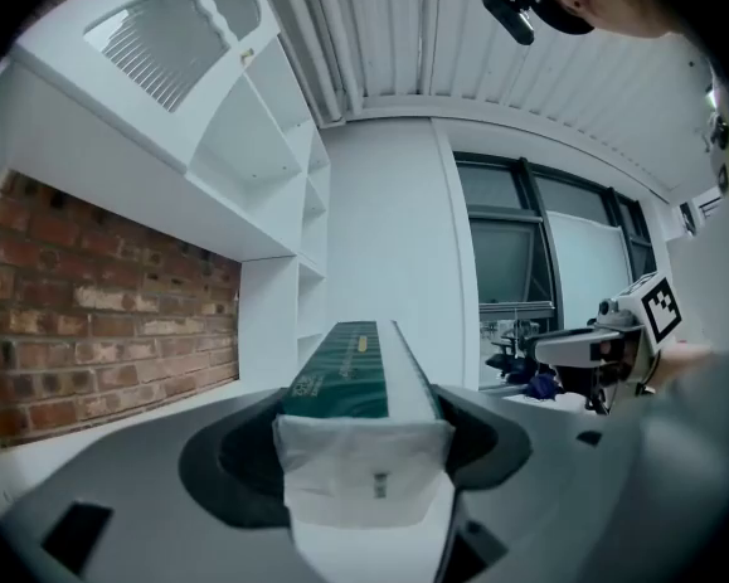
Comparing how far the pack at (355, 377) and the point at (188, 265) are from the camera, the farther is the point at (188, 265).
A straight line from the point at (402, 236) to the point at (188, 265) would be 108.1 cm long.
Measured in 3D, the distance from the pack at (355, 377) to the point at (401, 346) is 4.0 cm.
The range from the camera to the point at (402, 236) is 115.9 cm.
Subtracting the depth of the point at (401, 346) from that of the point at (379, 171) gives 113.1 cm.
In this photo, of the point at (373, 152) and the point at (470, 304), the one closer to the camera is the point at (470, 304).
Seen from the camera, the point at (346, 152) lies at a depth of 130.5 cm.
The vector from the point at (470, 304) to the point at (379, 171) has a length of 109.4 cm.
